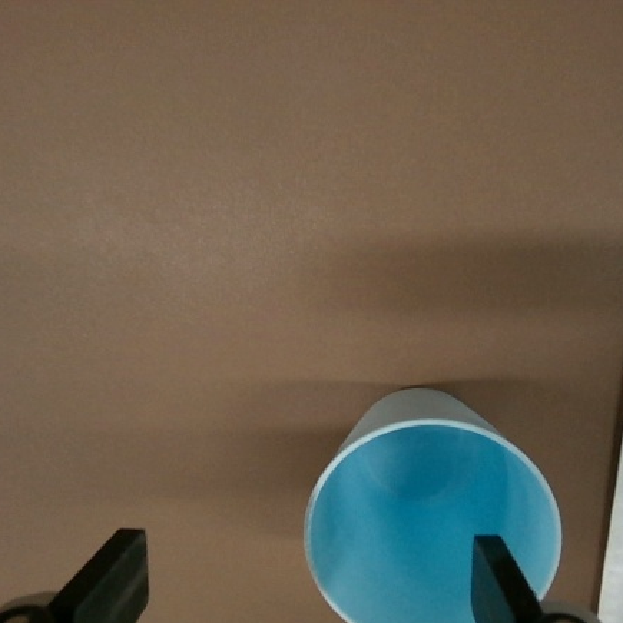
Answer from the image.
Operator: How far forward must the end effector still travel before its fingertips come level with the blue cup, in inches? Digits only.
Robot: 3.4
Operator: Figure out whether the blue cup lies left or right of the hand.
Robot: right
